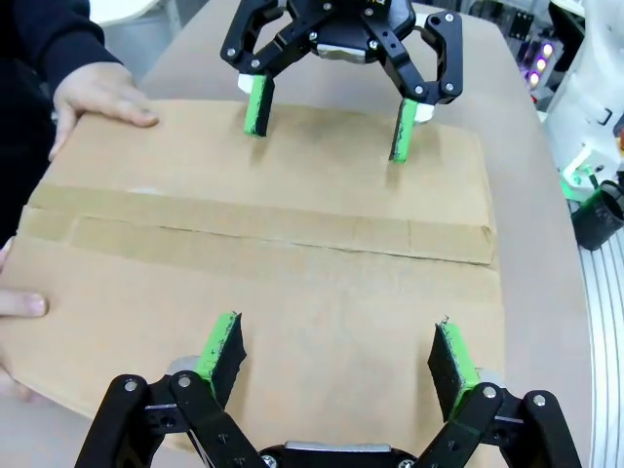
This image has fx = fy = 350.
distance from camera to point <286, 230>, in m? 0.204 m
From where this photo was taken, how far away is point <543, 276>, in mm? 299 mm
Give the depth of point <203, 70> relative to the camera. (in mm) 458 mm
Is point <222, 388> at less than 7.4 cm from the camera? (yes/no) no
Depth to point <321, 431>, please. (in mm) 152 mm
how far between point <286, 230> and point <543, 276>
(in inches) 10.4 in
